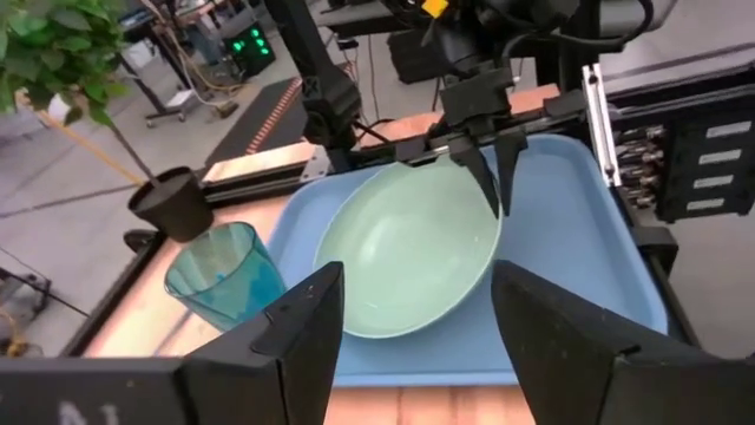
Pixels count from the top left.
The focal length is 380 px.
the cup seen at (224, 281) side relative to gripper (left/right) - left
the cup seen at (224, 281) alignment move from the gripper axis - 14.4 cm to the left, 10.8 cm down
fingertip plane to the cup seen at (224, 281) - 19.1 cm
